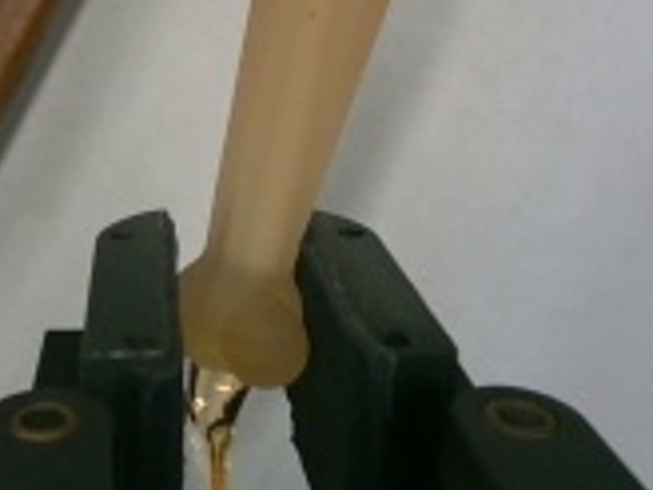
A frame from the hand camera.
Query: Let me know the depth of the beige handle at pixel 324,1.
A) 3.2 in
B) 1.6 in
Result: A)
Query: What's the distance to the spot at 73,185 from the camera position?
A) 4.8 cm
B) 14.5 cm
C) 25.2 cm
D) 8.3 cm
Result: B)
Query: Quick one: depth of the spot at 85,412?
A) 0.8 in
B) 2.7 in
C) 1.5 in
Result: B)
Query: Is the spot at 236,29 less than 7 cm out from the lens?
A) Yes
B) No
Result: B)
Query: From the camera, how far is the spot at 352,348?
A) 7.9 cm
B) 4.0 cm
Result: A)
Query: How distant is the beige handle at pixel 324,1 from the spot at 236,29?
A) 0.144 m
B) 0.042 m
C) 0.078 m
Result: C)
